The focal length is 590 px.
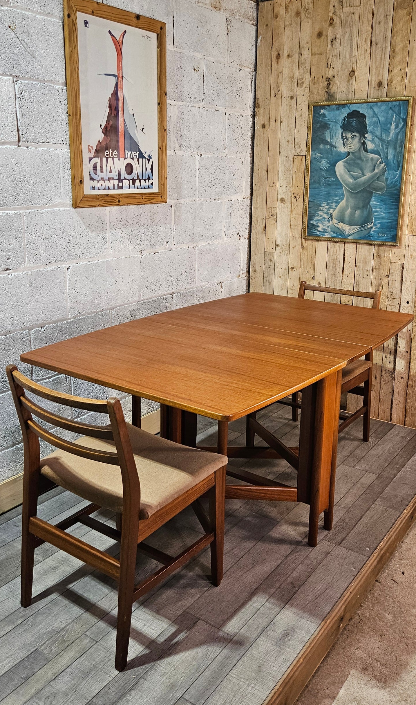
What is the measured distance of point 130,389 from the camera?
168 centimetres

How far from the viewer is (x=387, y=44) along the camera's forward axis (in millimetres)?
3066

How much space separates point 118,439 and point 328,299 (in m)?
2.40

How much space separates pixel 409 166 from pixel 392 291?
670 mm

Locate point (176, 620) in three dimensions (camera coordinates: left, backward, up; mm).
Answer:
(99, -1830, -837)

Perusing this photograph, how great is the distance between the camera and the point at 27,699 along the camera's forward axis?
5.05 feet

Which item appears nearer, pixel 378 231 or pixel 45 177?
pixel 45 177

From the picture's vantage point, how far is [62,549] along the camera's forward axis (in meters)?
1.73

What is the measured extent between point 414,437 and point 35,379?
2.04 metres

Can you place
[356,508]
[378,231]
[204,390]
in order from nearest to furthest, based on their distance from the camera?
[204,390] → [356,508] → [378,231]

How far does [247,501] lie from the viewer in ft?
8.39

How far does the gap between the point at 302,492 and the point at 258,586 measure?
0.42 metres

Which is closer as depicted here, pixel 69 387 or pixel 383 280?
pixel 69 387

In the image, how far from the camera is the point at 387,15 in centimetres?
304

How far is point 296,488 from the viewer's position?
89.7 inches

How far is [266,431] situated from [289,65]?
2.21 meters

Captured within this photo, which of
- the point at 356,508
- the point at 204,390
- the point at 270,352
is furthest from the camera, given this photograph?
the point at 356,508

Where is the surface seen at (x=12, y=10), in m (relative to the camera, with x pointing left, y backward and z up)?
(0.73, -2.18, 1.28)

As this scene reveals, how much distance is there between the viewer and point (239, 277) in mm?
3817

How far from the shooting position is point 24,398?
65.1 inches

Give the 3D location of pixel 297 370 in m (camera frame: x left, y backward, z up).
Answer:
(-0.29, -1.87, -0.06)

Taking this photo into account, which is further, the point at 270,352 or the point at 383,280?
the point at 383,280

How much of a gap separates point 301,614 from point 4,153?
6.44 feet
